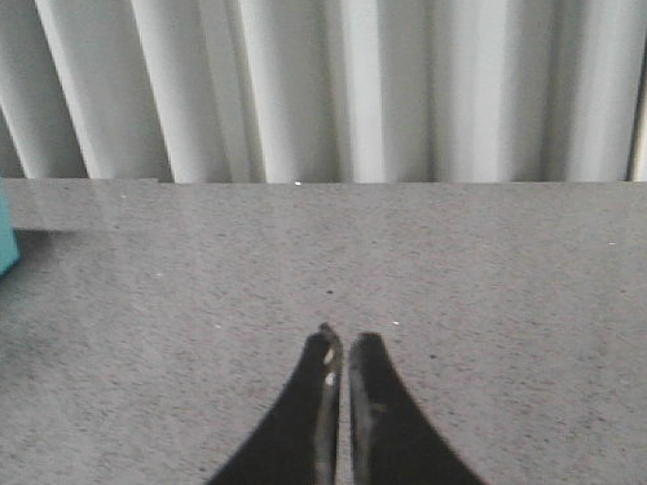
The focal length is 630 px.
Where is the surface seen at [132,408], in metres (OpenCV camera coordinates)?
(-0.143, 0.124, 0.492)

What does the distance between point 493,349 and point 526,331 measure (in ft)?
0.11

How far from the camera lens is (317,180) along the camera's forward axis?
2.568ft

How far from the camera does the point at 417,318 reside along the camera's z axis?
1.764 ft

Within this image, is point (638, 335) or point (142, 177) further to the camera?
point (142, 177)

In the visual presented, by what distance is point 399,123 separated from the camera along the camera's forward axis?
706 mm

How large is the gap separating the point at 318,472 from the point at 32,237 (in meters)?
0.73

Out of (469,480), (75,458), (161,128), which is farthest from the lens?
(161,128)

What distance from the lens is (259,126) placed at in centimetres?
75.6

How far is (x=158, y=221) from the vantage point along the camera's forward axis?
28.50 inches

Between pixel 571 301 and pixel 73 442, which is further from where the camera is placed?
pixel 571 301

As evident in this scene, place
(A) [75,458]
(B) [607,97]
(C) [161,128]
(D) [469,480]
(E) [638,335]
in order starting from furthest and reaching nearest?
(C) [161,128] > (B) [607,97] > (E) [638,335] > (A) [75,458] > (D) [469,480]

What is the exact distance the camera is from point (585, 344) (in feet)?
1.61

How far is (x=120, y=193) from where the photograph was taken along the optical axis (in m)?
0.79

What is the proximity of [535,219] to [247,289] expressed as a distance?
297 millimetres

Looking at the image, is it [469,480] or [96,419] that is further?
[96,419]

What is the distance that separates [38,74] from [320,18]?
1.141 feet

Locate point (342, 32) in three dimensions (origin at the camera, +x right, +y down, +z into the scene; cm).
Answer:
(2.0, -22.6, 67.0)

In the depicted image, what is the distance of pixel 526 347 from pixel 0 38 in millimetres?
650

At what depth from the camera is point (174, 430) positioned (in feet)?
1.54

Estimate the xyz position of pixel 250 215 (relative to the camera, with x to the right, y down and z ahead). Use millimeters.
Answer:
(-82, -31, 713)

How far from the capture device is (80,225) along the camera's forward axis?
2.419 ft

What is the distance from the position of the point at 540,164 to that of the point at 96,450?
0.54 metres
